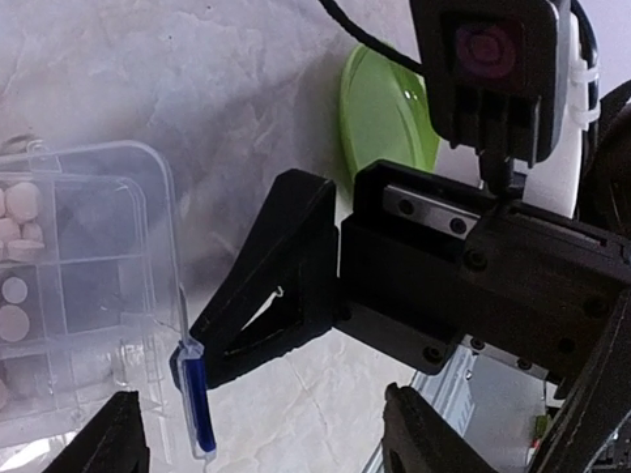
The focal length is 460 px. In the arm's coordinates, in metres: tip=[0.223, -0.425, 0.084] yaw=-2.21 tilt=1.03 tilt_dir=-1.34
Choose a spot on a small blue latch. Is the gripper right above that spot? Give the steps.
Small blue latch: pixel (195, 397)
Going straight down, the gripper lands at: (189, 396)
Error right in the image ~ 0.003 m
Error up in the image ~ 0.000 m
Image right, in the arm's axes = (cos(yaw), sin(yaw)) = (cos(-2.21), sin(-2.21)) = (-0.597, -0.803)
Image up, in the arm's axes = (-sin(yaw), cos(yaw)) = (0.803, -0.597)
Move = error right * image right + error up * image up = 0.003 * (-0.597, -0.803) + 0.000 * (0.803, -0.597) = (-0.002, -0.002) m
Target = tip + move = (0.223, -0.425) + (-0.002, -0.002) = (0.221, -0.427) m
Distance to move = sqrt((-0.002)**2 + (-0.002)**2) = 0.003 m
Lined up (within 0.02 m)? 0.003 < 0.02, so yes
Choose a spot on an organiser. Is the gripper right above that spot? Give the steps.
Organiser: pixel (88, 263)
Going straight down, the gripper lands at: (189, 396)
Error right in the image ~ -0.009 m
Error up in the image ~ 0.038 m
Image right, in the arm's axes = (cos(yaw), sin(yaw)) = (cos(-2.21), sin(-2.21)) = (-0.597, -0.803)
Image up, in the arm's axes = (-sin(yaw), cos(yaw)) = (0.803, -0.597)
Move = error right * image right + error up * image up = -0.009 * (-0.597, -0.803) + 0.038 * (0.803, -0.597) = (0.036, -0.015) m
Target = tip + move = (0.223, -0.425) + (0.036, -0.015) = (0.259, -0.440) m
Distance to move = sqrt(0.036**2 + (-0.015)**2) = 0.039 m
Lined up (within 0.02 m)? 0.039 >= 0.02, so no
